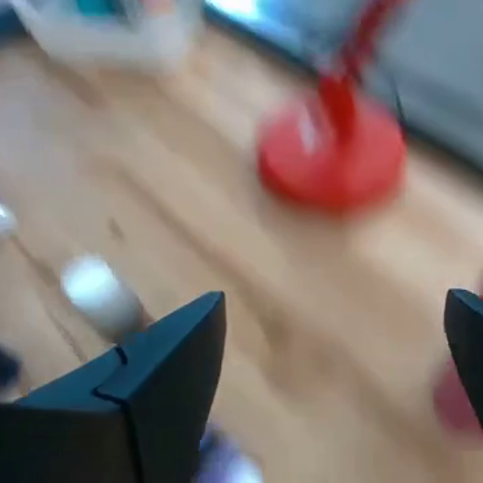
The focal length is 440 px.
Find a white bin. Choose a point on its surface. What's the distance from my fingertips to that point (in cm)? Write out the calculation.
Where the fingertips would meet: at (347, 311), depth ~ 10.9 cm
White bin: at (144, 46), depth ~ 50.2 cm
Forward = object depth - fingertip depth = 50.2 - 10.9 = 39.3 cm
Right of the fingertips ~ -19.7 cm
Down from the fingertips ~ -23.9 cm
Total distance = sqrt(forward**2 + right**2 + down**2) = sqrt(39.3**2 + (-19.7)**2 + (-23.9)**2) = 50.0 cm
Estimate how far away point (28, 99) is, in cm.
50.2
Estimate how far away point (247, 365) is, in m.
0.32
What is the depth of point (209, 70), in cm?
52.8
